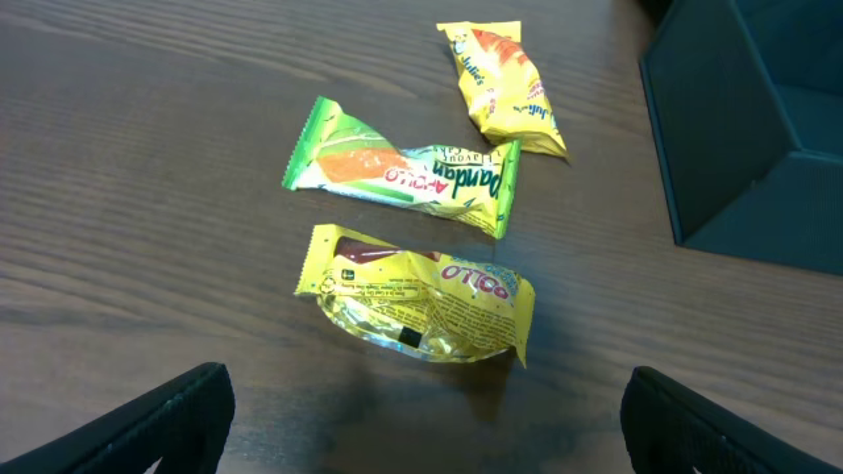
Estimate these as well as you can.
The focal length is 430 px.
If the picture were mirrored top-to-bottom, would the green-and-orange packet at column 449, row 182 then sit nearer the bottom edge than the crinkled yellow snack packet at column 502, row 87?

no

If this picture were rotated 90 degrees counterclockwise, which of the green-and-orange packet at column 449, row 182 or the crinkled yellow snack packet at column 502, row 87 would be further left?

the crinkled yellow snack packet

